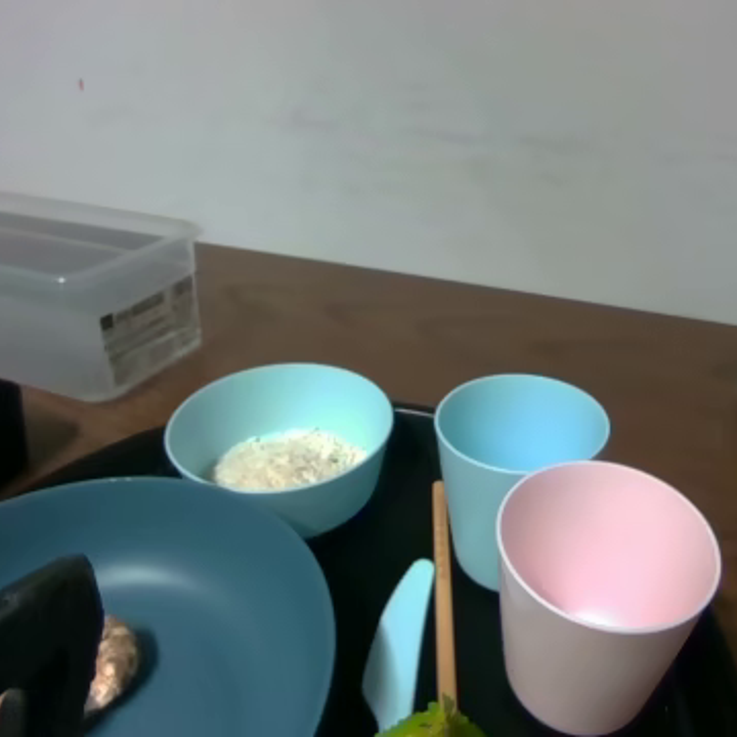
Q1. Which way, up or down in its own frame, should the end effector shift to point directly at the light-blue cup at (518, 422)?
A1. You'd move down.

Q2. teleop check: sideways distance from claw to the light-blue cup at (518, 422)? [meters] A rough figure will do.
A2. Something like 0.04m to the right.

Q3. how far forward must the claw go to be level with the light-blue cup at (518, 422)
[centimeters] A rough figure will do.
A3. Looks like 21cm.

